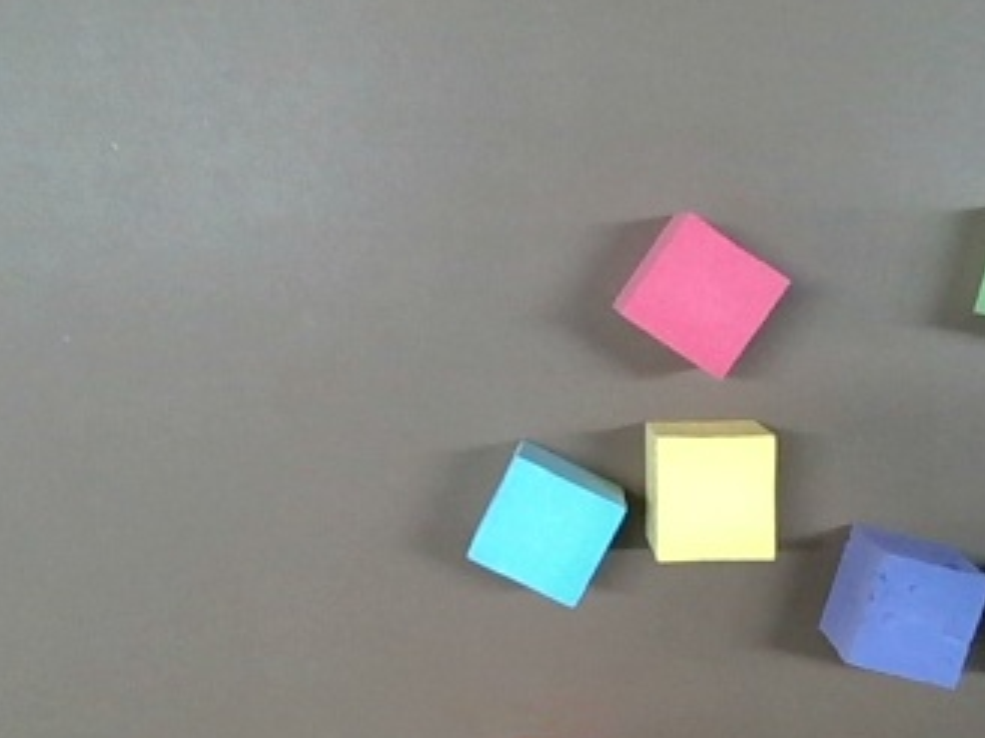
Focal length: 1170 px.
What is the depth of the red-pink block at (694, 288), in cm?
57.1
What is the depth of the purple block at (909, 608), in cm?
59.3
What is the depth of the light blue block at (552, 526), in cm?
59.0
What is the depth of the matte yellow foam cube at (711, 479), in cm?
59.3
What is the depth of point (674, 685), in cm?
66.2
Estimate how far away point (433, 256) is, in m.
0.628
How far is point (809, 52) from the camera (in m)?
0.608
